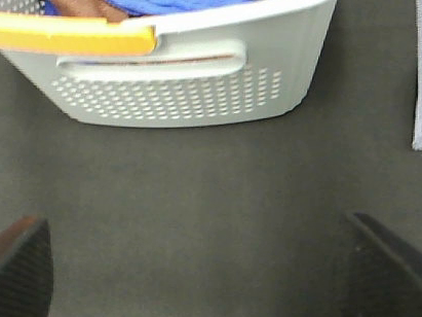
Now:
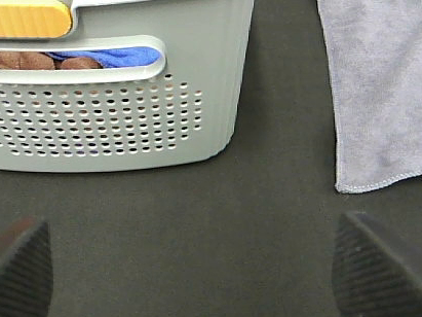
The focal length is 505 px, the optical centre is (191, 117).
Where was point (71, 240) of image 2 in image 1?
[159, 192]
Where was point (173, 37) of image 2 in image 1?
[254, 42]
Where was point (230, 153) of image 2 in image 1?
[305, 105]
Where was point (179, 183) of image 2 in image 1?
[255, 137]
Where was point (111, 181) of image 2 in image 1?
[191, 135]
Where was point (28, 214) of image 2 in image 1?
[120, 166]
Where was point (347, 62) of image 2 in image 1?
out of view
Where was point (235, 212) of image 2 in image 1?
[309, 168]
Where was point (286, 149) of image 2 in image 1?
[363, 101]
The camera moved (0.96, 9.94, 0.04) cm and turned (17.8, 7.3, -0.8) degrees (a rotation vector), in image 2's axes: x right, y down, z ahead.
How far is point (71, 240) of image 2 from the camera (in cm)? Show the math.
Same point in image 1: (159, 192)
Lens distortion: small
Without the rotation = (159, 192) rotated by (-17.8, -7.3, 0.8) degrees = (84, 368)
Parallax in y = 368 − 240 = 128 px
Pixels from centre = 368 − 117 = 251 px
Depth = (focal length × move down − pixels from centre × move ahead) / parallax = (505 × 9.94 − 251 × 0.04) / 128 = (5019.7 − 10.04) / 128 = 5009.66 / 128 = 39.1 cm
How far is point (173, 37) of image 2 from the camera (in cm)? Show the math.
Same point in image 1: (254, 42)
Lens distortion: small
Without the rotation = (254, 42) rotated by (-17.8, -7.3, 0.8) degrees = (189, 201)
Parallax in y = 201 − 37 = 164 px
Pixels from centre = 201 − 117 = 84 px
Depth = (focal length × move down − pixels from centre × move ahead) / parallax = (505 × 9.94 − 84 × 0.04) / 164 = (5019.7 − 3.36) / 164 = 5016.34 / 164 = 30.6 cm
